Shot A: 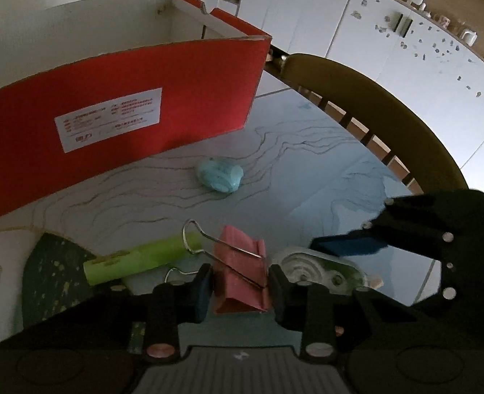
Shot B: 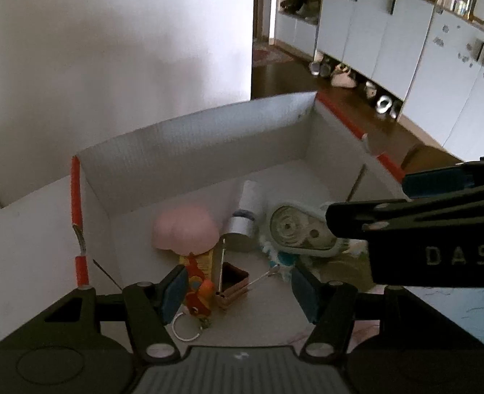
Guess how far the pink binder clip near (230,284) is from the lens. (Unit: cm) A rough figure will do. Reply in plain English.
In this image, the depth of the pink binder clip near (230,284) is roughly 22 centimeters.
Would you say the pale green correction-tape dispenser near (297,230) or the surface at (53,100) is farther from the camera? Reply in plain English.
Comparing the surface at (53,100) and the pale green correction-tape dispenser near (297,230), the more distant object is the surface at (53,100).
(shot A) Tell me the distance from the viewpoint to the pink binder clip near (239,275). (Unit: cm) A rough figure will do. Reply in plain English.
The camera is separated from the pink binder clip near (239,275) by 15 centimeters.
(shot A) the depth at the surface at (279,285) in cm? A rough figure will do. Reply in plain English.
The surface at (279,285) is at a depth of 12 centimeters.
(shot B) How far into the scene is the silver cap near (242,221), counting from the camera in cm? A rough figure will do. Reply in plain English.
The depth of the silver cap near (242,221) is 27 centimeters.
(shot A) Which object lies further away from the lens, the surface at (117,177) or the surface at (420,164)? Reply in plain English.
Depth comparison of the surface at (117,177) and the surface at (420,164): the farther is the surface at (420,164).
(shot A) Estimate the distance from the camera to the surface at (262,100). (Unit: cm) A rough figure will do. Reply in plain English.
The distance from the camera to the surface at (262,100) is 33 centimeters.
